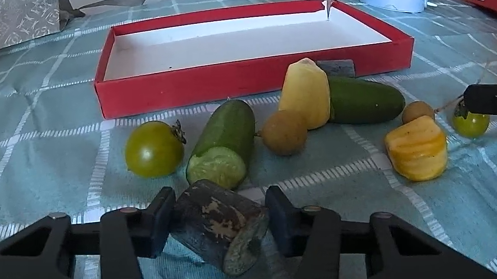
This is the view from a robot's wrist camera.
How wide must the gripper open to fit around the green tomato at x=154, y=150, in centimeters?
3.5 centimeters
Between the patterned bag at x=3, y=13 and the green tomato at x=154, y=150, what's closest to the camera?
the green tomato
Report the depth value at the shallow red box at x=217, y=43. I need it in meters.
0.394 meters
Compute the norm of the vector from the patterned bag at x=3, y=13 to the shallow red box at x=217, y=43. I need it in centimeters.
40.7 centimeters
